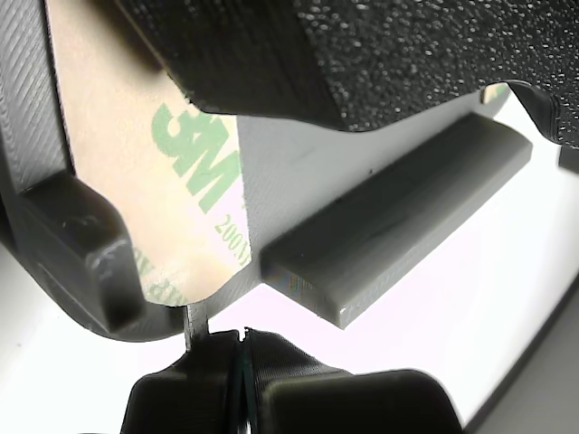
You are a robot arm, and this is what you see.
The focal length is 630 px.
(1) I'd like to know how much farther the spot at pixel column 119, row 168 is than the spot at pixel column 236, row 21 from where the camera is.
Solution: about 2.8 centimeters
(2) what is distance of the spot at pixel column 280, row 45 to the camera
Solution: about 6.2 centimeters
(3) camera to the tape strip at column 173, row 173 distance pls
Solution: about 9.7 centimeters
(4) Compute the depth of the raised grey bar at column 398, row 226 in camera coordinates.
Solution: about 13.2 centimeters
